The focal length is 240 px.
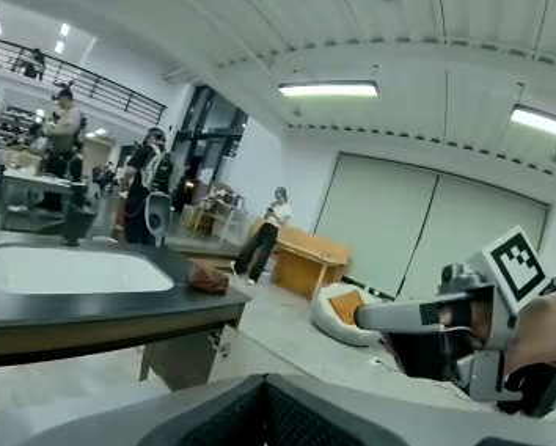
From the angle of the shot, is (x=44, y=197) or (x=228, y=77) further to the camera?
(x=228, y=77)

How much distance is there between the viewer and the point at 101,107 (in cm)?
491.8

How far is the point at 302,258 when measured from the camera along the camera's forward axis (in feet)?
12.228

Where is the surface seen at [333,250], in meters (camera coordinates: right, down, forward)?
(0.868, 0.416, 3.648)

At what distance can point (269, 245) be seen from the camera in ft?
11.242

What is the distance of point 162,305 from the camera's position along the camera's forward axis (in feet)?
1.427

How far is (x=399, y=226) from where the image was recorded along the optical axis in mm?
3592

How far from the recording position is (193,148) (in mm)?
6389

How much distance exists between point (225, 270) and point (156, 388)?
283.9 cm

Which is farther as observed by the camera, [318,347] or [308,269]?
[308,269]

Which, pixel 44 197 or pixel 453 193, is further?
pixel 453 193

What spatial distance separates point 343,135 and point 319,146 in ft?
1.551

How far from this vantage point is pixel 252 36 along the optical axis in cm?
243.2

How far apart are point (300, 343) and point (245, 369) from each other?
1638mm

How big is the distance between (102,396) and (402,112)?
4011 millimetres

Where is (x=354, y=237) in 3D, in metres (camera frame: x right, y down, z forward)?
(1.268, 0.231, 3.895)

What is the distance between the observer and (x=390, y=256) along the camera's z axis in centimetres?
356.6
